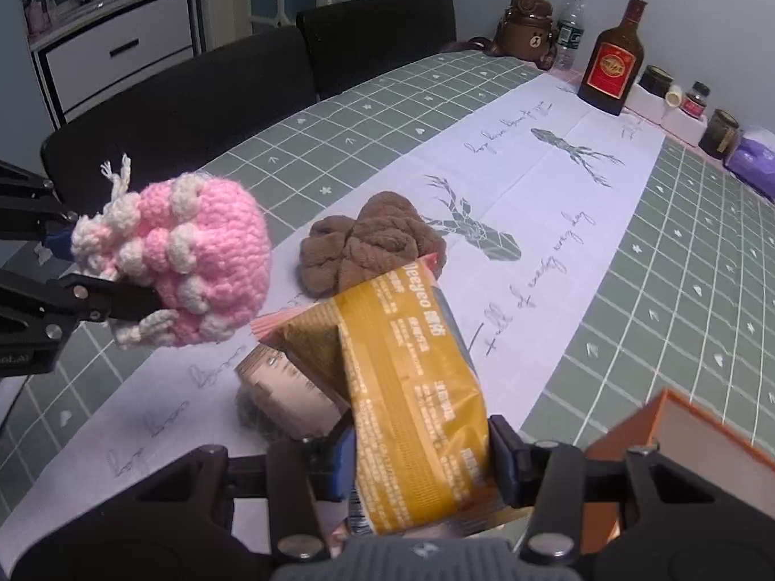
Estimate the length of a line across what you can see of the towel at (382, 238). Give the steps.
Real size ≈ 12.1 cm
Opposite edges: (299, 255), (433, 229)
Size in the image = √((433 - 299)² + (255 - 229)²) = 136 px
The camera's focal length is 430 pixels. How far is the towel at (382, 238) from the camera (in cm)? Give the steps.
Distance = focal length · real size / size in the image = 430 · 12.1 / 136 = 38.3 cm
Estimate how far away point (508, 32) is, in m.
0.775
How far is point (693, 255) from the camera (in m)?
0.510
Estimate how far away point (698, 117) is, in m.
0.692
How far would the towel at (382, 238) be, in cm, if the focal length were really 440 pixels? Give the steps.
Distance = focal length · real size / size in the image = 440 · 12.1 / 136 = 39.1 cm
